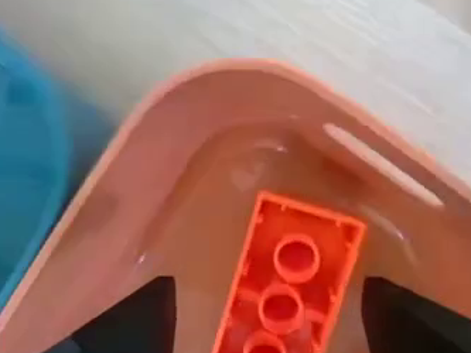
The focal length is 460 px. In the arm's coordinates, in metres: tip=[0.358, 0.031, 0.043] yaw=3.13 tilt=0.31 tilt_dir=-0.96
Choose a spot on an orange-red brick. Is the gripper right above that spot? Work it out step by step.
Orange-red brick: at (282, 307)
Going straight down, the gripper lands at: (279, 280)
Gap right in the image ≈ 0.001 m
Gap up in the image ≈ -0.007 m
Image right, in the arm's axes = (cos(yaw), sin(yaw)) = (cos(3.13), sin(3.13)) = (-1.000, 0.012)
Image up, in the arm's axes = (-sin(yaw), cos(yaw)) = (-0.012, -1.000)
Move = gap right · image right + gap up · image up = 0.001 · (-1.000, 0.012) + (-0.007) · (-0.012, -1.000) = (-0.001, 0.007) m
New position = tip + move = (0.358, 0.031) + (-0.001, 0.007) = (0.357, 0.038) m
Length of the move = √((-0.001)² + 0.007²) = 0.007 m
Lined up (within 0.02 m)? 0.007 < 0.02, so yes
